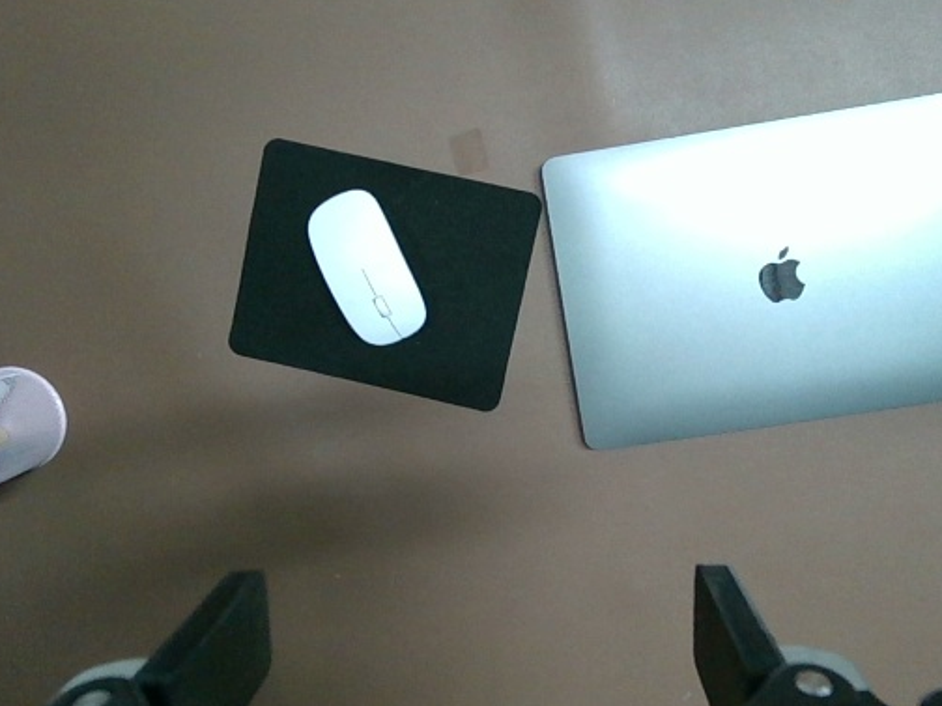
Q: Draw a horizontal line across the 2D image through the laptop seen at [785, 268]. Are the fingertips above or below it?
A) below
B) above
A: A) below
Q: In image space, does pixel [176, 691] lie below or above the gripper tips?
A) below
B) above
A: A) below
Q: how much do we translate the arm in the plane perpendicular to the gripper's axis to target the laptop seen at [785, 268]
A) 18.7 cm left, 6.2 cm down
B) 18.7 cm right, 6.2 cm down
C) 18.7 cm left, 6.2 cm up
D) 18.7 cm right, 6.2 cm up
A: D) 18.7 cm right, 6.2 cm up
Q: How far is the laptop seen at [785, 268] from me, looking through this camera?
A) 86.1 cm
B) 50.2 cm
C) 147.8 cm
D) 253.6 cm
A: B) 50.2 cm
